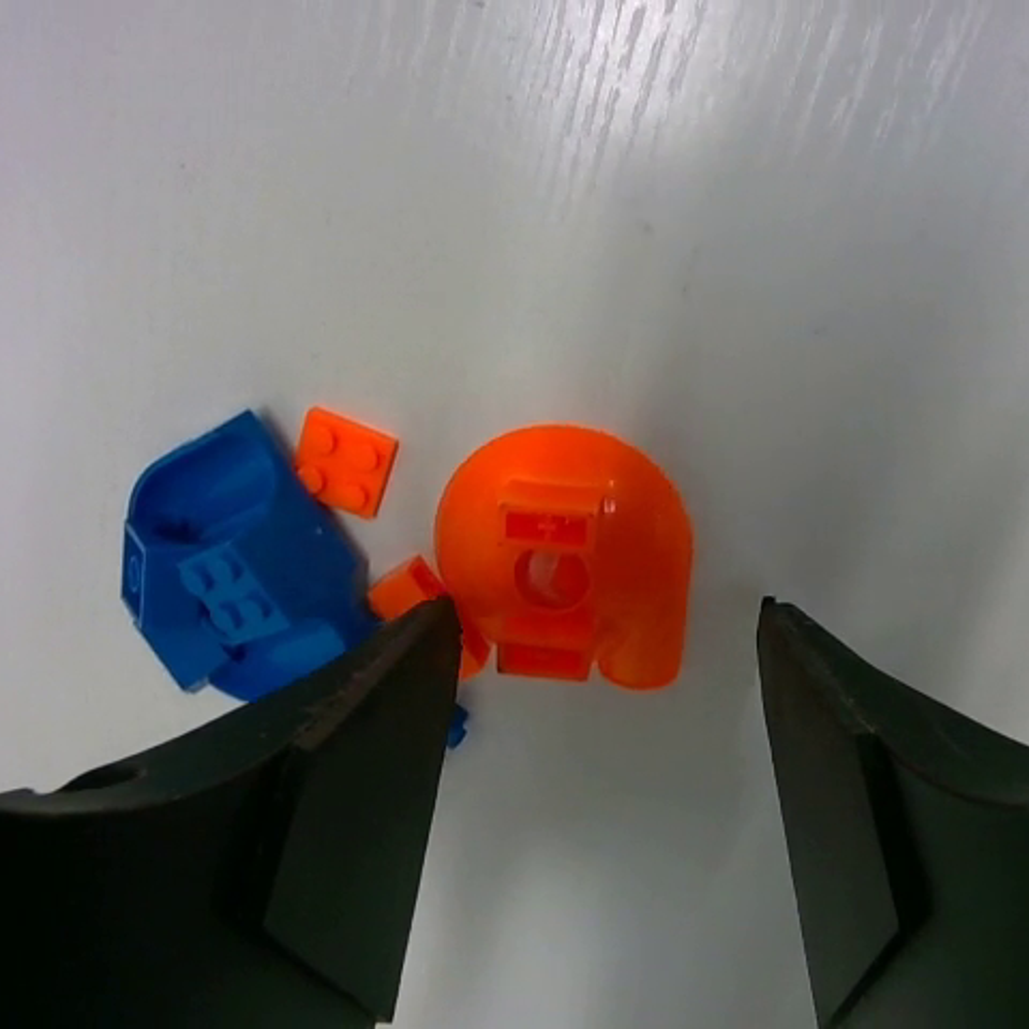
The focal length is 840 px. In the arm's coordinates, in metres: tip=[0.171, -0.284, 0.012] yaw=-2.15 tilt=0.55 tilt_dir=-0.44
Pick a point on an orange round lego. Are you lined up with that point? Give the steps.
Orange round lego: at (560, 526)
Going straight down, the gripper lands at: (604, 619)
Offset right in the picture ≈ -0.006 m
Offset up in the picture ≈ 0.020 m
Picture right, in the arm's axes = (cos(yaw), sin(yaw)) = (cos(-2.15), sin(-2.15)) = (-0.547, -0.837)
Picture up, in the arm's axes = (-sin(yaw), cos(yaw)) = (0.837, -0.547)
Move = offset right × picture right + offset up × picture up = -0.006 × (-0.547, -0.837) + 0.020 × (0.837, -0.547) = (0.020, -0.006) m
New position = tip + move = (0.171, -0.284) + (0.020, -0.006) = (0.191, -0.290) m
Length of the move = √(0.020² + (-0.006)²) = 0.021 m
Lined up (within 0.02 m)? 0.021 ≥ 0.02, so no
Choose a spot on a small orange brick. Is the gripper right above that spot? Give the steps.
Small orange brick: at (346, 459)
Going straight down, the gripper lands at: (604, 619)
Offset right in the picture ≈ -0.046 m
Offset up in the picture ≈ 0.028 m
Picture right, in the arm's axes = (cos(yaw), sin(yaw)) = (cos(-2.15), sin(-2.15)) = (-0.547, -0.837)
Picture up, in the arm's axes = (-sin(yaw), cos(yaw)) = (0.837, -0.547)
Move = offset right × picture right + offset up × picture up = -0.046 × (-0.547, -0.837) + 0.028 × (0.837, -0.547) = (0.049, 0.023) m
New position = tip + move = (0.171, -0.284) + (0.049, 0.023) = (0.220, -0.261) m
Length of the move = √(0.049² + 0.023²) = 0.054 m
Lined up (within 0.02 m)? 0.054 ≥ 0.02, so no
